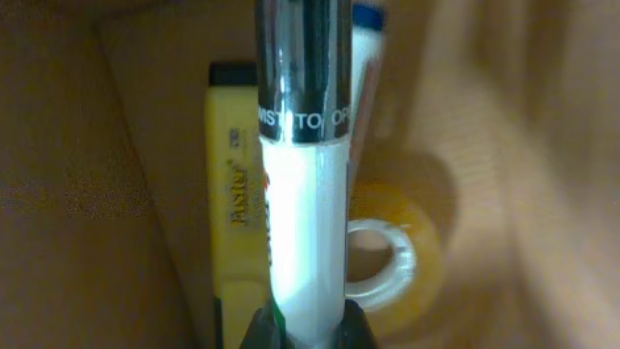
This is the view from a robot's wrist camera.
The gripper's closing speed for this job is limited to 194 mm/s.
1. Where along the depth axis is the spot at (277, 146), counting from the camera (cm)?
6.7 cm
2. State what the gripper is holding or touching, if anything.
It appears to be gripping the lower end of the white tube-shaped item with the black top.
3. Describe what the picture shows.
A white tube-shaped item with a black top is seen close up in front of a yellow Faster highlighter, a roll of tape and a blue-topped item, all against a brown background.
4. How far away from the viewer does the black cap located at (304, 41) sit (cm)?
6.0 cm
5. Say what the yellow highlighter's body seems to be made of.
Plastic
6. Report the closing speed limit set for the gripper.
194 mm/s
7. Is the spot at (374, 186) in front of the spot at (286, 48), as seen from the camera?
No
